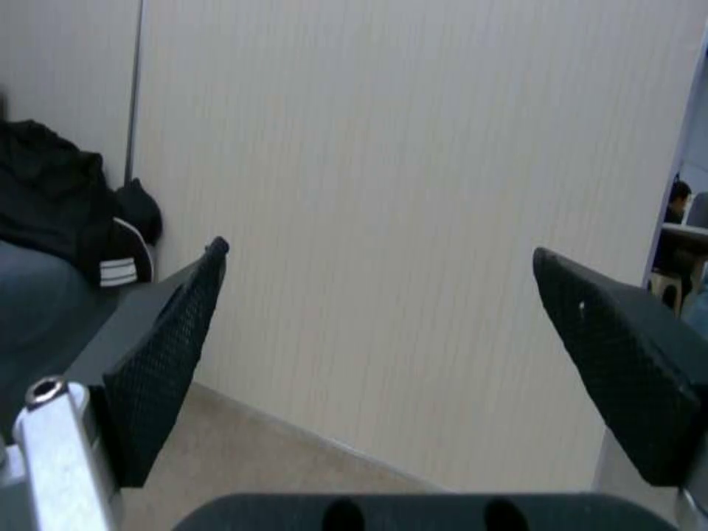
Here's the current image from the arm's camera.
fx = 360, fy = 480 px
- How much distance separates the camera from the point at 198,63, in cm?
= 94.9
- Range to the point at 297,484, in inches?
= 32.7
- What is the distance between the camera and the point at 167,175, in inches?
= 39.4
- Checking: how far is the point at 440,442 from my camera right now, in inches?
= 36.0
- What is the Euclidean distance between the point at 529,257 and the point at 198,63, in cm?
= 91.0
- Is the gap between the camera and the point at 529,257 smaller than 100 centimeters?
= Yes.
